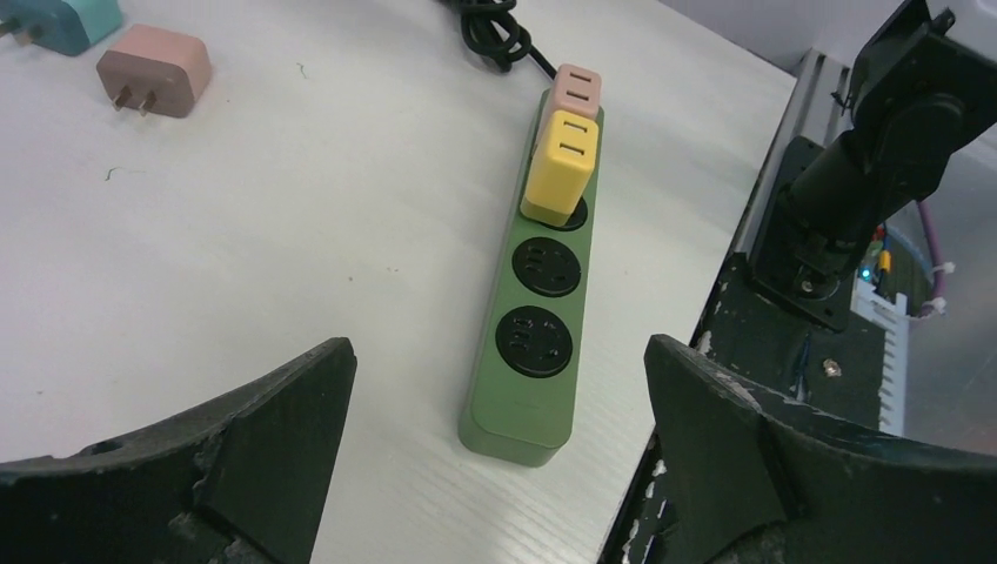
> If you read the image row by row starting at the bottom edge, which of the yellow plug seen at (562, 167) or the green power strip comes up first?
The green power strip.
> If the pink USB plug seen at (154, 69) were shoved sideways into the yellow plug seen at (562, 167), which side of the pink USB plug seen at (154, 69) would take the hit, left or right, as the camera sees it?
Right.
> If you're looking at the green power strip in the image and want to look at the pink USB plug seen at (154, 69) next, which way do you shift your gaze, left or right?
Left.
